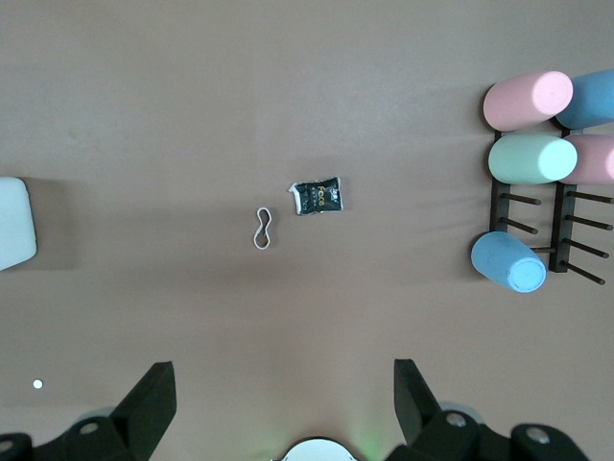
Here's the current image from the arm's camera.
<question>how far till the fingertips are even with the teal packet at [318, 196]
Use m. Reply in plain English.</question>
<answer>To be level with the teal packet at [318, 196], the gripper must still advance 0.438 m.</answer>
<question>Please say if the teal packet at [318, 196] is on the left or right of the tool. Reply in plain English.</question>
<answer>The teal packet at [318, 196] is positioned to the gripper's right.</answer>
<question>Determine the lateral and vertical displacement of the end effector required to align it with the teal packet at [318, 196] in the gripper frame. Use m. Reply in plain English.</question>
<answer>The in-plane displacement from the gripper axis to the teal packet at [318, 196] amounts to 0.030 m to the right and 0.066 m up.</answer>
